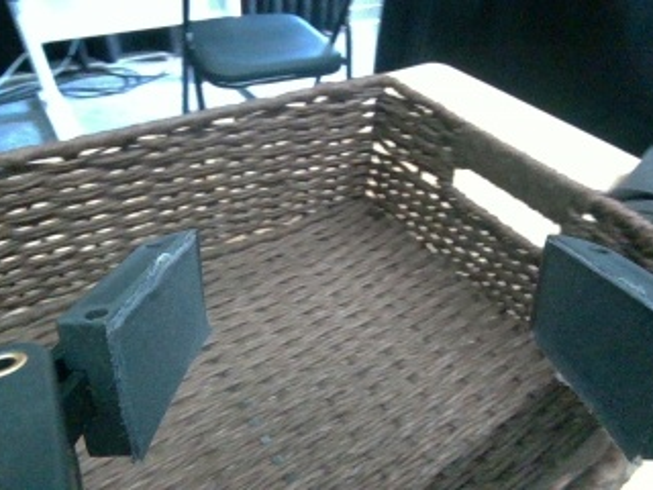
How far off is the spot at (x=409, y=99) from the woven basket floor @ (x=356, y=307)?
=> 15.2 centimetres
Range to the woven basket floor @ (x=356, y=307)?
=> 31.5 centimetres
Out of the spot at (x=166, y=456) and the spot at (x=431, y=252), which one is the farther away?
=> the spot at (x=431, y=252)
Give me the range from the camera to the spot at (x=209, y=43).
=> 111.2 centimetres
